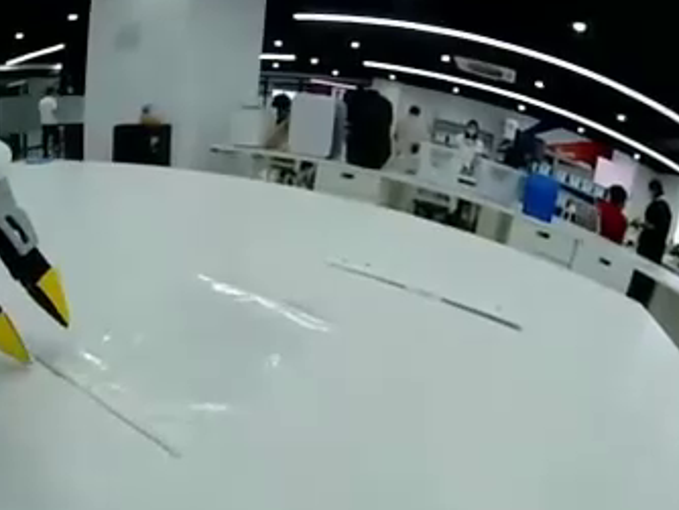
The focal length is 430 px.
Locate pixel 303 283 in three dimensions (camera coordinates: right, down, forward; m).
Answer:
(-0.045, 0.036, 0.541)

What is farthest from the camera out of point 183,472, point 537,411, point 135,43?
point 135,43

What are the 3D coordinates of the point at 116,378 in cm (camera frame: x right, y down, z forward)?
(-16.0, 8.8, 27.2)

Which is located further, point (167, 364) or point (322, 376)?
point (322, 376)

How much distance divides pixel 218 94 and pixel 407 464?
103.71 inches

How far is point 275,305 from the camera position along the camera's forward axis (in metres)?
0.456

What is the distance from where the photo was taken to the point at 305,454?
249 mm

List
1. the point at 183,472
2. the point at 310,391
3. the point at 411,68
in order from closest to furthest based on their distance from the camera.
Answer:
the point at 183,472
the point at 310,391
the point at 411,68

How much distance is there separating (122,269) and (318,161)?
1885 millimetres

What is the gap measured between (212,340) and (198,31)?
7.966 feet

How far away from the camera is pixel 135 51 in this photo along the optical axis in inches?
85.57

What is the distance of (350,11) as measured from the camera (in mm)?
4053

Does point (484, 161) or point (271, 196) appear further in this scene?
point (484, 161)

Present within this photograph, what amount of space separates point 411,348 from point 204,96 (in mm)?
2396

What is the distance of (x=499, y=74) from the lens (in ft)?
15.178

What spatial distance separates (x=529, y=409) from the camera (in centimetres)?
36.4

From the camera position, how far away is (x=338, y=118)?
7.502 ft

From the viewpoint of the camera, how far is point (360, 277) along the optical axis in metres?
0.609

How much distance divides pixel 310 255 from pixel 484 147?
4725mm

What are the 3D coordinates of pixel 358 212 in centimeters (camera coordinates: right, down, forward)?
(5.2, -11.0, 111.5)

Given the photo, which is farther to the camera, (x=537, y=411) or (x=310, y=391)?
(x=537, y=411)

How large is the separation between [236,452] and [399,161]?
224.6 cm

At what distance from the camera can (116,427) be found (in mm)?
226
